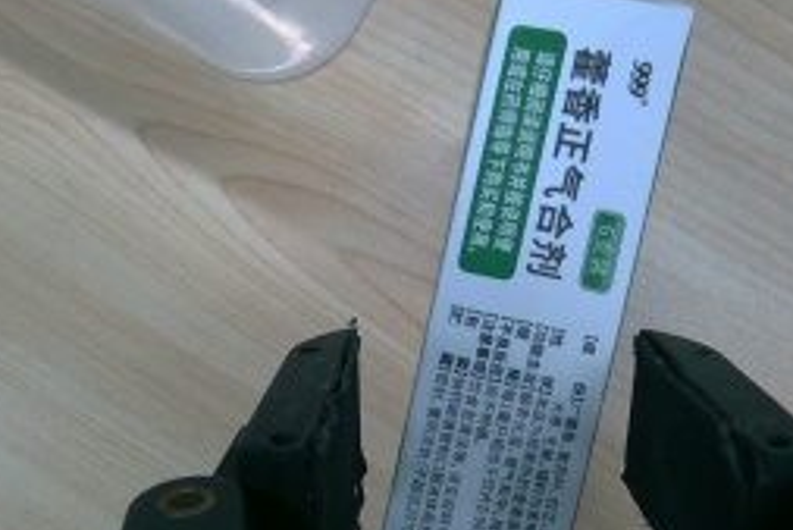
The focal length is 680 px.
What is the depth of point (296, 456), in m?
0.072
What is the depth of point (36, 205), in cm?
19.3
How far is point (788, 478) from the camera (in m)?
0.069
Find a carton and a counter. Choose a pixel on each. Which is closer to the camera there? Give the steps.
Carton: at (528, 371), depth ≈ 8.2 cm
Counter: at (10, 277), depth ≈ 19.4 cm
Depths: 8.2 < 19.4
Closer to the camera: carton
